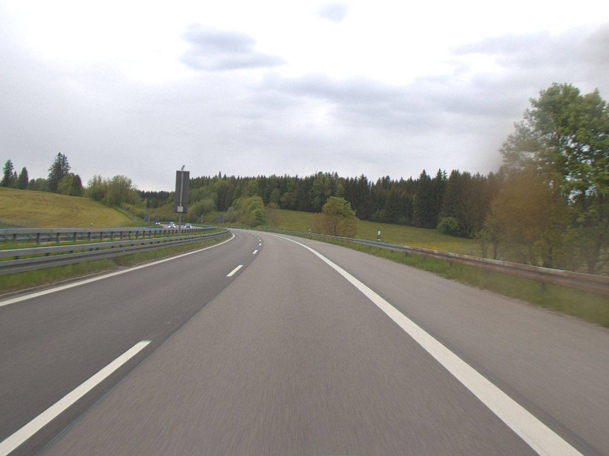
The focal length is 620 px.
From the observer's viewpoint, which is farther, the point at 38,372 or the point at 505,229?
the point at 505,229

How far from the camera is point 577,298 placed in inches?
478

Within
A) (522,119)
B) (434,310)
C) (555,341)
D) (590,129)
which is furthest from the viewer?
(522,119)

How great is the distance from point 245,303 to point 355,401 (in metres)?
7.39

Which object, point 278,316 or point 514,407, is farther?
point 278,316

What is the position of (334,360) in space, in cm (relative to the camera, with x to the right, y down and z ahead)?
(34, 146, 717)

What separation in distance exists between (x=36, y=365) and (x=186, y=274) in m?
14.2

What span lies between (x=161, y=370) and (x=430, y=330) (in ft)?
14.1

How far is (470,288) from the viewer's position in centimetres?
1603

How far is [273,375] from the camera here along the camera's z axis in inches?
257

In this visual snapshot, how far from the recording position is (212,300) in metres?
13.3

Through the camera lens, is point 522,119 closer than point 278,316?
No

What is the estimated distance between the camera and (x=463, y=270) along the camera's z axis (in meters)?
20.4

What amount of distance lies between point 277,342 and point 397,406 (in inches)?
129

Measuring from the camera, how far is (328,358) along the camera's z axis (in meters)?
7.42

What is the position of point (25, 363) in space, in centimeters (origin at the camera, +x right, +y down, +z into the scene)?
(-318, 147, 716)

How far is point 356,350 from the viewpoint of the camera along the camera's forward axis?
7.78 meters

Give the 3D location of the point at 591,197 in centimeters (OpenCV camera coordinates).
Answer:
(1129, -115, 2436)

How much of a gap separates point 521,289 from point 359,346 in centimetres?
783

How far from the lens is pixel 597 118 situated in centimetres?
2360

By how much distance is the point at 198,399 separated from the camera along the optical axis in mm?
5544

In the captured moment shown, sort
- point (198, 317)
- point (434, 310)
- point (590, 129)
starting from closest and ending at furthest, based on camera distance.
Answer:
point (198, 317) < point (434, 310) < point (590, 129)

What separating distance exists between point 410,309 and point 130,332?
5.25 m
